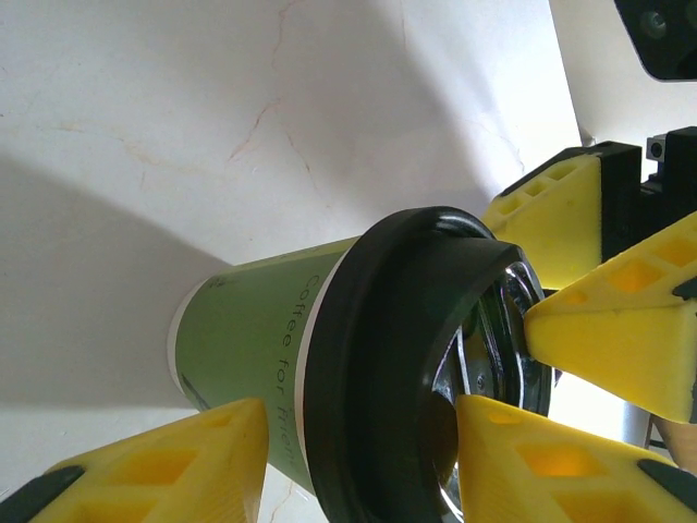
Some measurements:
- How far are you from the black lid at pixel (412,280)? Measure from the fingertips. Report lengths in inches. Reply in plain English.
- 1.3 inches away.
